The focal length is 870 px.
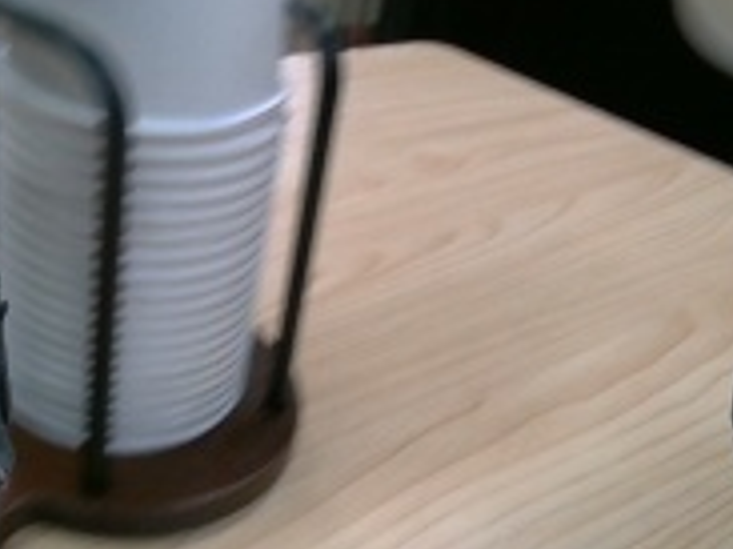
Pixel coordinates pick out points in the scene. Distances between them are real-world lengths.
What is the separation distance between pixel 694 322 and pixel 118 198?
0.289 metres

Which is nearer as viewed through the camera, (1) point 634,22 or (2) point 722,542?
(2) point 722,542

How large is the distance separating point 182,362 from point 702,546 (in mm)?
164

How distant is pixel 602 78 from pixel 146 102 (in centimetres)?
118.1

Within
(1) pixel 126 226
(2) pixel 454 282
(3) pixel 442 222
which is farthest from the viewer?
(3) pixel 442 222

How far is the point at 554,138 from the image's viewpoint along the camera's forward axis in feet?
1.866

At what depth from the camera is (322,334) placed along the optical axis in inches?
12.82

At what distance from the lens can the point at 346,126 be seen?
52.2cm

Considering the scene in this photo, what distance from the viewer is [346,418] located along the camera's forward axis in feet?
0.942

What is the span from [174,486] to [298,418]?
0.048m

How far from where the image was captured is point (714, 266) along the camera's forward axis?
17.50 inches

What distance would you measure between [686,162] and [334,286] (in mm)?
314

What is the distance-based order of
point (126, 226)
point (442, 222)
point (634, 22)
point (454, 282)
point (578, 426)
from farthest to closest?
point (634, 22) > point (442, 222) > point (454, 282) > point (578, 426) > point (126, 226)

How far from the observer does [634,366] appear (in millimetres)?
349

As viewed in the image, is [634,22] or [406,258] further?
[634,22]

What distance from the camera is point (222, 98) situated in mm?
197

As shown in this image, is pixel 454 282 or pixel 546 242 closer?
pixel 454 282

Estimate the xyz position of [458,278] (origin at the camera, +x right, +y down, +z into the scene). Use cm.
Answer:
(3.9, 0.2, 38.3)

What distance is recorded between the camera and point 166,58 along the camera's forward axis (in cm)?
18.6

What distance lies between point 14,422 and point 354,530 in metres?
0.100

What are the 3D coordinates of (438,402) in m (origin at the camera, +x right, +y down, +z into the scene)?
(0.024, 0.044, 0.304)

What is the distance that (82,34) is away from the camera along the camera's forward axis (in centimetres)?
17.1

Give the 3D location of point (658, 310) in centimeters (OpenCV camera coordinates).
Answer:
(12.6, 1.6, 39.4)
